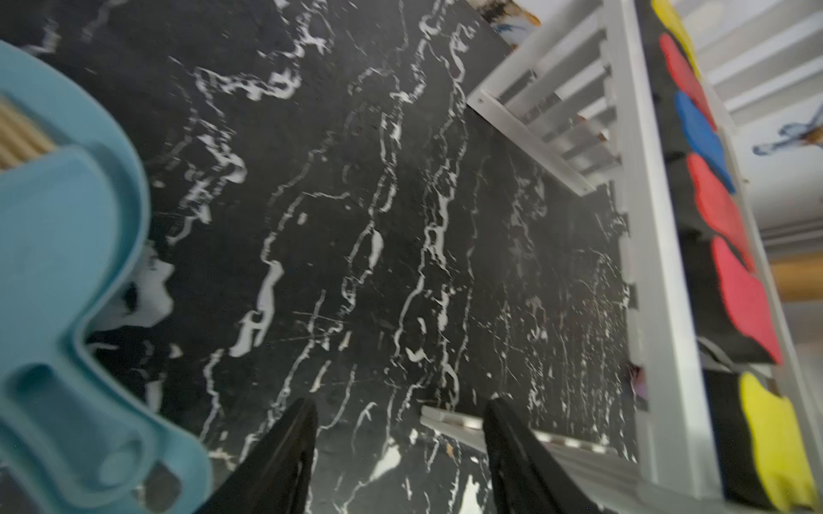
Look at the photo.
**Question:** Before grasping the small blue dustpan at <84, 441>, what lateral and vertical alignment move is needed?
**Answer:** left by 0.108 m, then down by 0.010 m

